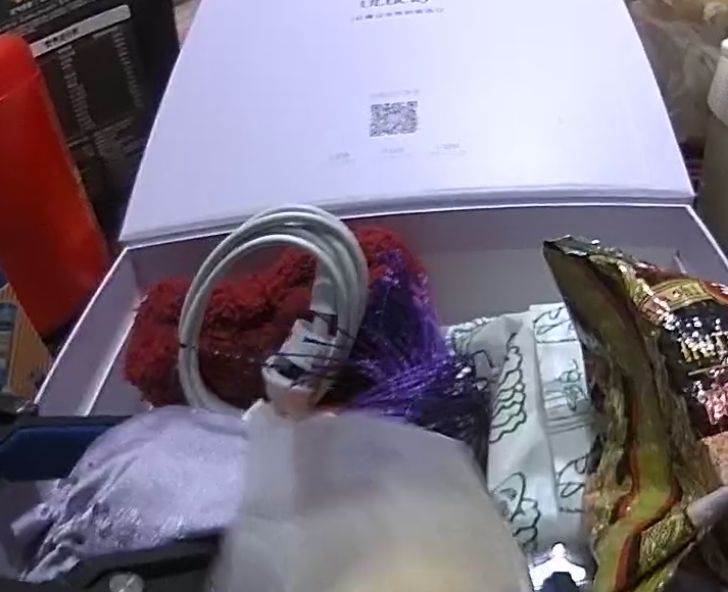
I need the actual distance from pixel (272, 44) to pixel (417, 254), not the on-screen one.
5.5 in

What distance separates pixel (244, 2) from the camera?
12.5 in

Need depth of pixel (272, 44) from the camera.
11.4 in

